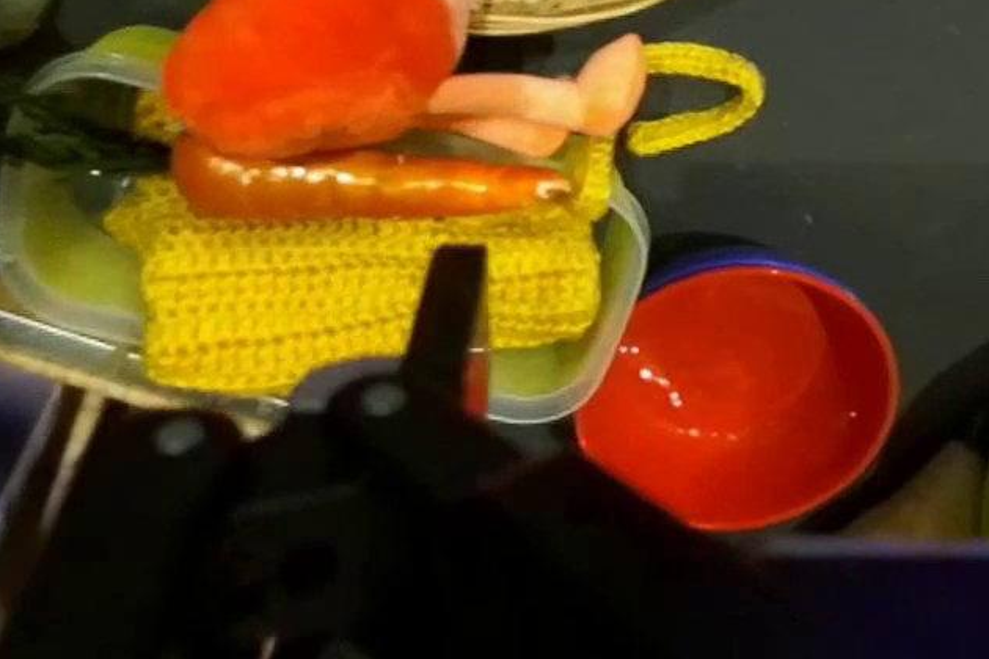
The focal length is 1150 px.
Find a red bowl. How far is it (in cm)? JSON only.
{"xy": [738, 413], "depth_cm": 55.1}
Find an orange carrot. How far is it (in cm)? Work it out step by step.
Position in the image: (347, 185)
Endpoints: (173, 173), (524, 206)
Apparent span = √((524 − 173)² + (206 − 173)²) = 353 px
Actual span ≈ 12.0 cm
Distance = focal length × actual span / apparent span = 1150 × 12.0 / 353 = 39.1 cm
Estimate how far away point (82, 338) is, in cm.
44.0
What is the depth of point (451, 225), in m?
0.429
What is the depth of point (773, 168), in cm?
50.2
